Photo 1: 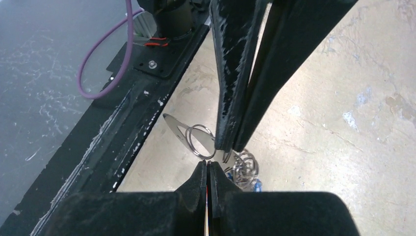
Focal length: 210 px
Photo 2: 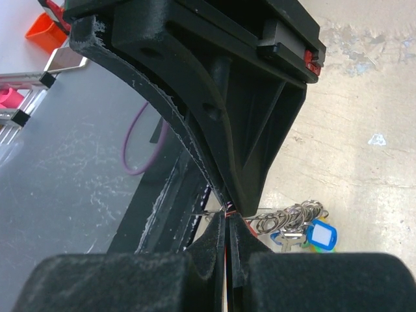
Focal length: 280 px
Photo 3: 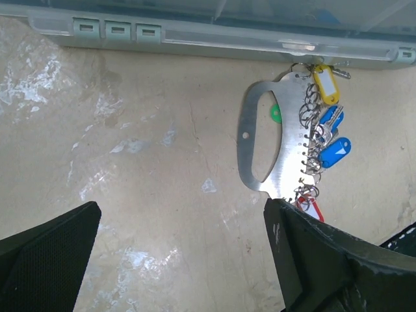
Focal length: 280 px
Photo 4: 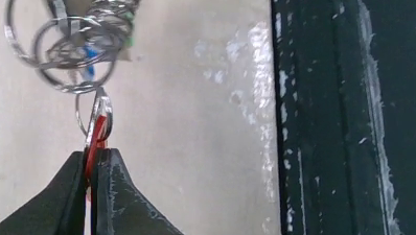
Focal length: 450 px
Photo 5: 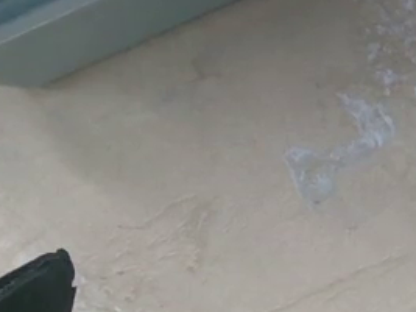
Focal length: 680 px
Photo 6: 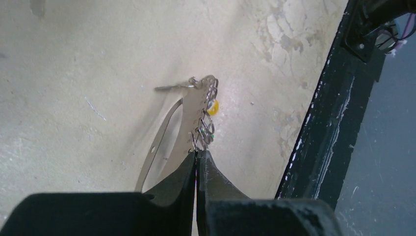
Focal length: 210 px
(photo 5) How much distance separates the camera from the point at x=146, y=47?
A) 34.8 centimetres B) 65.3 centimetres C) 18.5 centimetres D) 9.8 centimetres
A
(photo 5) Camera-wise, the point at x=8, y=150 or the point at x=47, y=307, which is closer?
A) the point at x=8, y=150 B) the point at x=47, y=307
B
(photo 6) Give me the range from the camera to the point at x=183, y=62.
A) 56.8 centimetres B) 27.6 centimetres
B
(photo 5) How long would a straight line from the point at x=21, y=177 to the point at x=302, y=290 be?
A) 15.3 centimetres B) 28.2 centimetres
A
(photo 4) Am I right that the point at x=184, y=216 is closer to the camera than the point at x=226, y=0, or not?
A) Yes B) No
A
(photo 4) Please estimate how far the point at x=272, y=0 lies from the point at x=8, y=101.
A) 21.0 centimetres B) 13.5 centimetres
A
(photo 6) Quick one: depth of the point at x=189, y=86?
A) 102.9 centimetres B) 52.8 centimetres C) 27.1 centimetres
C
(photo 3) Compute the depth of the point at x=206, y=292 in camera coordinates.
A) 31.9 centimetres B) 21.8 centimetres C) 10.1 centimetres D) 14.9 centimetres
A
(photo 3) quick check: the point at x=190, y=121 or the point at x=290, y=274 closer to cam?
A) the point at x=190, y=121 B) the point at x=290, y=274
B
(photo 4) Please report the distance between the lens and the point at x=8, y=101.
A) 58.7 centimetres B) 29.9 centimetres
B
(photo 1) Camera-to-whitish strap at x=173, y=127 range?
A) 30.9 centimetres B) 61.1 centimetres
A
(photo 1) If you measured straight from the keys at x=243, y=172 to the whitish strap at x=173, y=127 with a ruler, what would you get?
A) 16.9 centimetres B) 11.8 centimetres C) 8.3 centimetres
B
